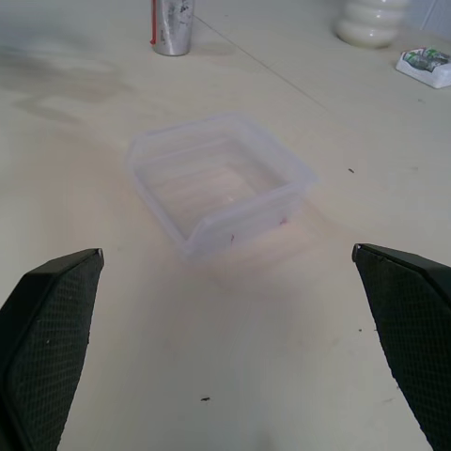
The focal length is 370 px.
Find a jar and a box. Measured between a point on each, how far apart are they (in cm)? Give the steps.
Jar: at (369, 23), depth ≈ 55.4 cm
Box: at (222, 183), depth ≈ 31.4 cm
Difference in the image plane ≈ 35.7 cm
Depth difference = 55.4 − 31.4 = 24.0 cm
Distance = √(difference in the image plane² + depth difference²) = √(35.7² + 24.0²) = 43.0 cm
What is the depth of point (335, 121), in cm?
41.0
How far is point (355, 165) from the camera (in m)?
0.35
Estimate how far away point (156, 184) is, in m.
0.31
